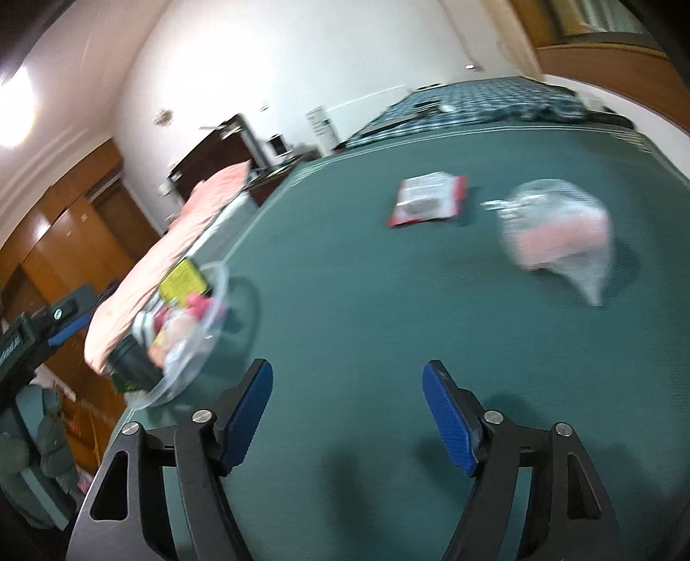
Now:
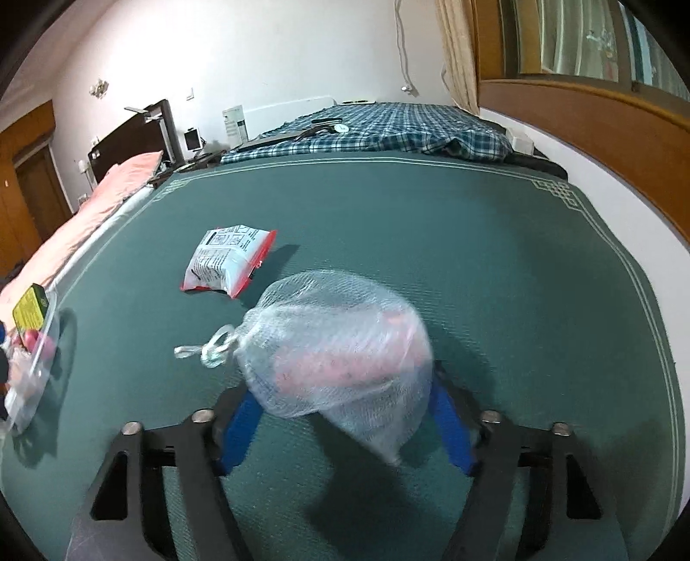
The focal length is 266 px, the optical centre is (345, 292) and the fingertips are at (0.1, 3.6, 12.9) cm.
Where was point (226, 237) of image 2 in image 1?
[427, 181]
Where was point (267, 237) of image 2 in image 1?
[459, 180]
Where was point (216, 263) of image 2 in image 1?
[431, 195]
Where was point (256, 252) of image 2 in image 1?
[457, 189]
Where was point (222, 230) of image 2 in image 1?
[418, 177]
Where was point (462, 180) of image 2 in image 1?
[563, 138]
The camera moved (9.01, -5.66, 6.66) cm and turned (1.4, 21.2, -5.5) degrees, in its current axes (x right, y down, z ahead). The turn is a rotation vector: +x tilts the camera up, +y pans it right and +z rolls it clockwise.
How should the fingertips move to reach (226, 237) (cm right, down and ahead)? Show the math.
Same point in image 1: (427, 181)
Lens distortion: too large to triangulate
Estimated depth ≈ 18.5 cm
Right of the camera ≈ -9.1 cm
Down from the camera ≈ -4.2 cm
From the fingertips = (right, down, depth) − fingertips = (-9.1, -4.2, 18.5) − (0.1, 3.6, 12.9) = (-9.2, -7.8, 5.6) cm
If I closed now, would that point be between the fingertips? no
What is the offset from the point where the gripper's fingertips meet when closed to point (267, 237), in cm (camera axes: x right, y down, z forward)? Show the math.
Same point in image 1: (459, 180)
Lens distortion: too large to triangulate
Estimated depth ≈ 19.5 cm
Right of the camera ≈ -6.0 cm
Down from the camera ≈ -4.2 cm
From the fingertips = (right, down, depth) − fingertips = (-6.0, -4.2, 19.5) − (0.1, 3.6, 12.9) = (-6.1, -7.8, 6.6) cm
If I closed now, would that point be between the fingertips? no
